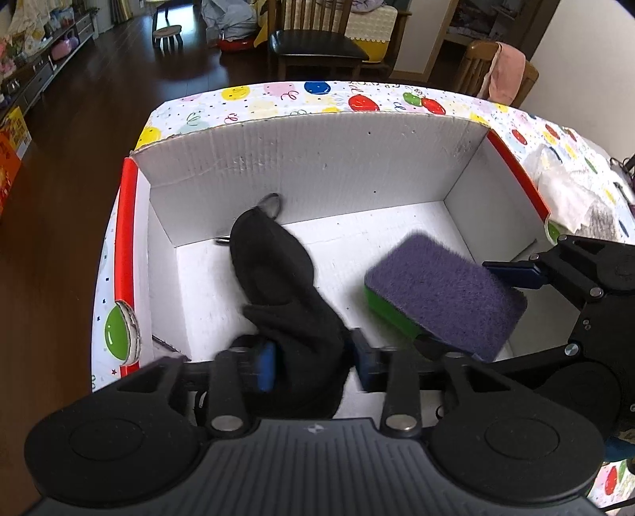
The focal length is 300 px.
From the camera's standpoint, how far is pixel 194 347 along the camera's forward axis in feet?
0.648

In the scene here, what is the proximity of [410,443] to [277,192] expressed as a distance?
19.4 centimetres

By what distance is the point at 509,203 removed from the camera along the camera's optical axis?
7.87 inches

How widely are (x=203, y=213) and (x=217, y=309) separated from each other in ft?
0.237

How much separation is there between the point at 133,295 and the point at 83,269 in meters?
1.142

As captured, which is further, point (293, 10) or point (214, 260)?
point (293, 10)

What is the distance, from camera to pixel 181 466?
0.042 metres

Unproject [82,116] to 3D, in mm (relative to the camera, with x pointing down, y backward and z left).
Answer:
(-991, -1336, 1539)

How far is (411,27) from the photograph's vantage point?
54.56 inches

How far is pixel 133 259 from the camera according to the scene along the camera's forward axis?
12.0 cm

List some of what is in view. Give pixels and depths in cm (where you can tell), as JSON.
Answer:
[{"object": "black fabric mask", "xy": [274, 278]}, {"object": "white corrugated box", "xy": [337, 167], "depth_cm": 21.1}, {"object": "balloon-print tablecloth", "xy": [254, 97], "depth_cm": 33.8}]

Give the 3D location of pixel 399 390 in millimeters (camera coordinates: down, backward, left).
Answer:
(34, -74, -23)

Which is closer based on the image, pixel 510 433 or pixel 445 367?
pixel 510 433

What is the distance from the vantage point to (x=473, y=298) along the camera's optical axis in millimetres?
171

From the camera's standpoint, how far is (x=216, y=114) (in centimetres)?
31.6

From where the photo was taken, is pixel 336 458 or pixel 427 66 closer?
pixel 336 458

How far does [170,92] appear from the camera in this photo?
1.472 m

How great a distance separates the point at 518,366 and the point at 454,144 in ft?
0.603
